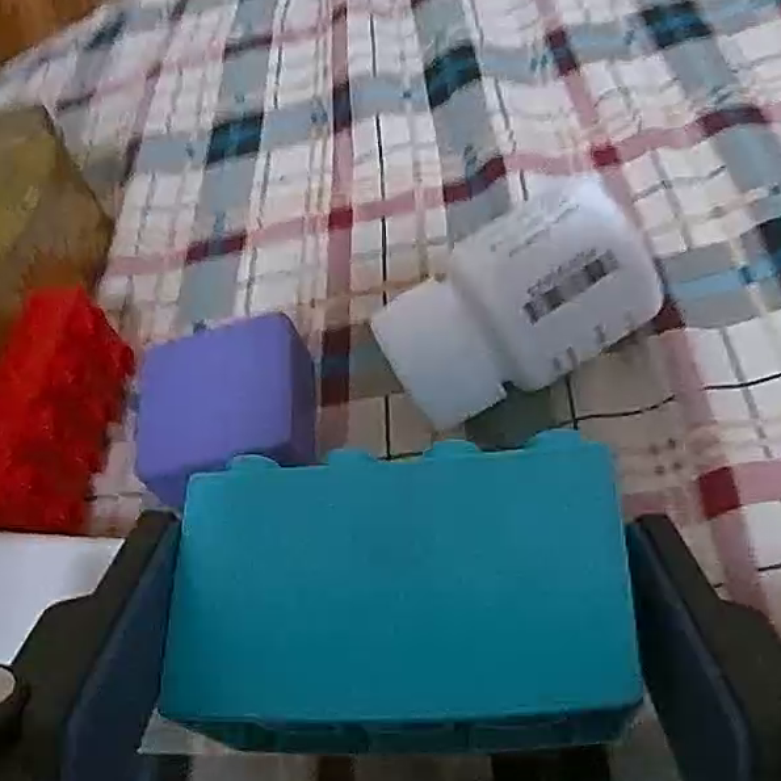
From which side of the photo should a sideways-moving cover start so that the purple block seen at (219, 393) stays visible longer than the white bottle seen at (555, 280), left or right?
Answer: right
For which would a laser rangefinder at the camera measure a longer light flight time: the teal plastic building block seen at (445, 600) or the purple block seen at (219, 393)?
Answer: the purple block
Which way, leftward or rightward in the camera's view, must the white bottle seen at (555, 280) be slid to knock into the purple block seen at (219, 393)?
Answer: leftward
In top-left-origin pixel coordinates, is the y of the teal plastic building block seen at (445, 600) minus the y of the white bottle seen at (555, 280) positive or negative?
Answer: positive
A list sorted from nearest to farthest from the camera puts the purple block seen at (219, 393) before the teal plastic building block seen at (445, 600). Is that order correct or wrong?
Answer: wrong
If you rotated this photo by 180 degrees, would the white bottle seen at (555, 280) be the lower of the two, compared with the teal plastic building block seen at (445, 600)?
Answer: yes
